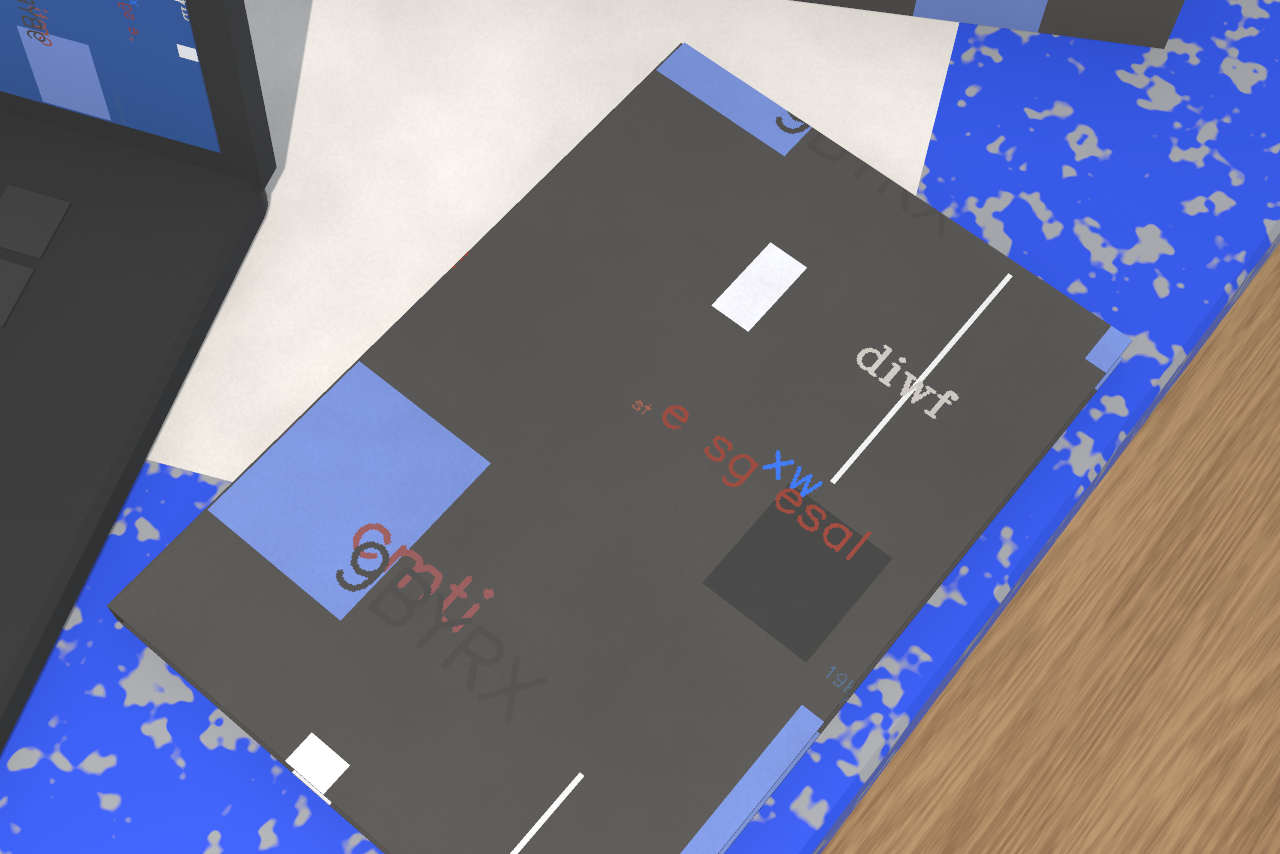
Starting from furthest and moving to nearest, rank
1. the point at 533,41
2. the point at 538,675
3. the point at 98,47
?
the point at 533,41 → the point at 98,47 → the point at 538,675

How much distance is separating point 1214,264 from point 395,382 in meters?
0.197

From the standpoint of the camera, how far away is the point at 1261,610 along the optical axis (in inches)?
44.99

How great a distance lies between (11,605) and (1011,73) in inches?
10.66

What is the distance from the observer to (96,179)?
427mm

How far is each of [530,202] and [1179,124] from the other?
0.537 feet

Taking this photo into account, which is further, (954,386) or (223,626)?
(954,386)

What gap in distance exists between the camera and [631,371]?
0.408 meters

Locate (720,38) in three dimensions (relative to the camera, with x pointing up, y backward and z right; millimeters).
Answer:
(99, -461, 21)

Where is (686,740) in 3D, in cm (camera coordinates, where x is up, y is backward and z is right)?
(-6.4, -37.0, 1.0)

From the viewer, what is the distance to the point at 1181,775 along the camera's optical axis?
109.5 centimetres

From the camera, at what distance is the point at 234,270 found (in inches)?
16.74

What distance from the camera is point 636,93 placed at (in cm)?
44.2

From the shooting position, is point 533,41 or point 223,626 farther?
point 533,41

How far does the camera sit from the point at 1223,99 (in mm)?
454

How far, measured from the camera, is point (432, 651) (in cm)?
37.8

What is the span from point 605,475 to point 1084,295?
4.91 inches

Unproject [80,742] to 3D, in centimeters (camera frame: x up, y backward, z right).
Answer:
(-6.6, -37.9, -11.7)

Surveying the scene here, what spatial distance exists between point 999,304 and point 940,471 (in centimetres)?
4.6

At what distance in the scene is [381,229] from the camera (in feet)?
1.427

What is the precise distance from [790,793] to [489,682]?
67 millimetres

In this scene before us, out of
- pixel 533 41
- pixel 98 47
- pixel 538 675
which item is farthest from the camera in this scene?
pixel 533 41
